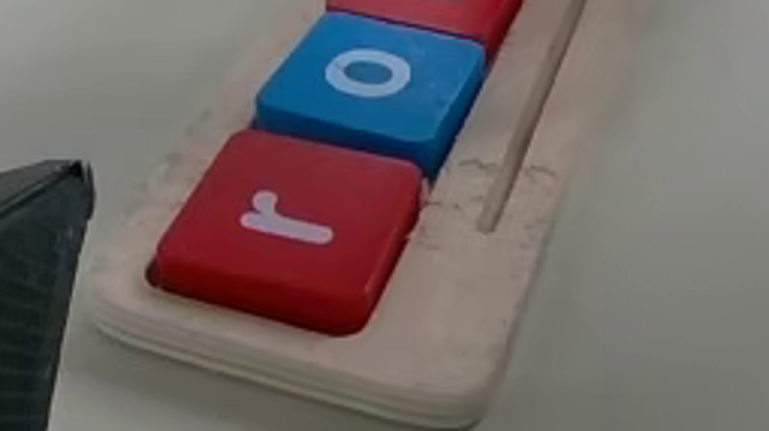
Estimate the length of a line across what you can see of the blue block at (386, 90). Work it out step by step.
Physical size ≈ 3.2 cm
Opposite edges: (284, 61), (466, 113)
Size in pixels = √((466 - 284)² + (113 - 61)²) = 189 px
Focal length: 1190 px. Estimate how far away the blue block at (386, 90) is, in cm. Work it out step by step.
Distance = focal length · physical size / size in pixels = 1190 · 3.2 / 189 = 20.1 cm
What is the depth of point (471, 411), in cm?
15.1
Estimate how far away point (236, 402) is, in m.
0.158
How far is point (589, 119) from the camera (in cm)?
19.6
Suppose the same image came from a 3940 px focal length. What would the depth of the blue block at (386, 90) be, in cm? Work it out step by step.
Distance = focal length · physical size / size in pixels = 3940 · 3.2 / 189 = 66.7 cm
